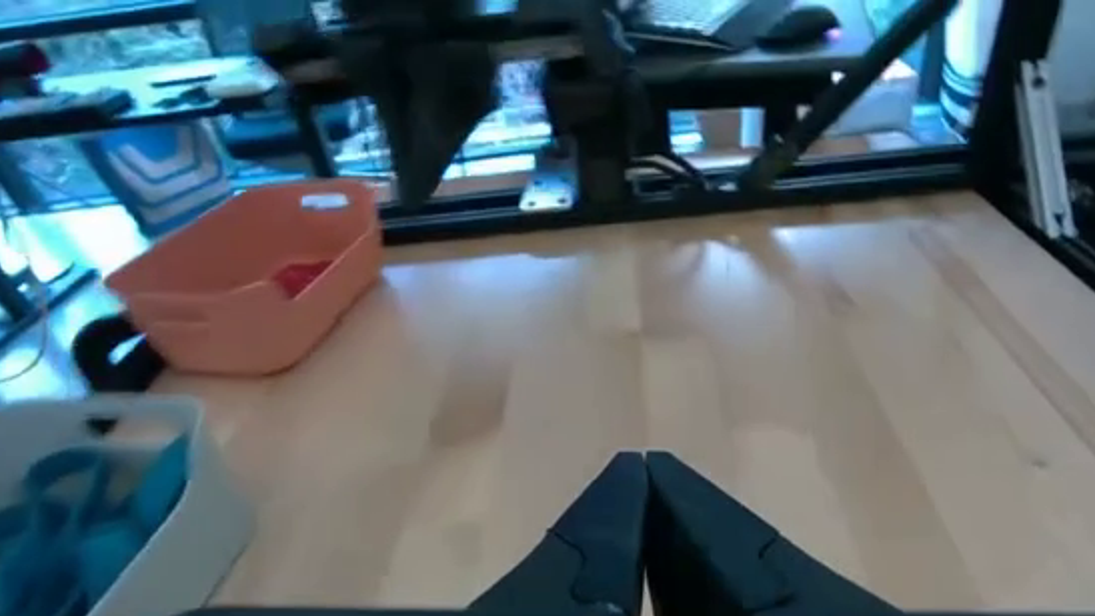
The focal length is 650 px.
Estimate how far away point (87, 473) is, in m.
0.35
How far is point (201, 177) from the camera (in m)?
3.08
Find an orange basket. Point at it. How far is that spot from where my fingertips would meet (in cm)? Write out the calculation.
Where the fingertips would meet: at (648, 480), depth ≈ 11.0 cm
Orange basket: at (291, 263), depth ≈ 62.2 cm
Ahead = object depth - fingertip depth = 62.2 - 11.0 = 51.2 cm
Right of the fingertips ≈ -29.6 cm
Down from the fingertips ≈ -11.9 cm
Total distance = √(ahead² + right² + down²) = √(51.2² + (-29.6)² + (-11.9)²) = 60.3 cm
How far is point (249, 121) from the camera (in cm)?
249.2
